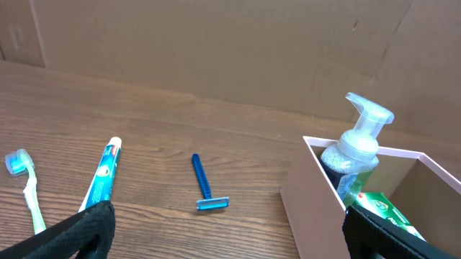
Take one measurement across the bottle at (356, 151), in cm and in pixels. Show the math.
True size ≈ 5.4 cm
Opposite edges: (336, 143), (378, 161)
Apparent size = √((378 − 336)² + (161 − 143)²) = 46 px
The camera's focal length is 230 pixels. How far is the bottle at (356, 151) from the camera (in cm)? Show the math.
Distance = focal length × true size ÷ apparent size = 230 × 5.4 ÷ 46 = 27.0 cm
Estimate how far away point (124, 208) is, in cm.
28.2
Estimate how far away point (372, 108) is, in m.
0.256
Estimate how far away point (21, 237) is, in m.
0.232
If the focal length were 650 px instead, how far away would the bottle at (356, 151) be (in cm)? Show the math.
Distance = focal length × true size ÷ apparent size = 650 × 5.4 ÷ 46 = 76.3 cm
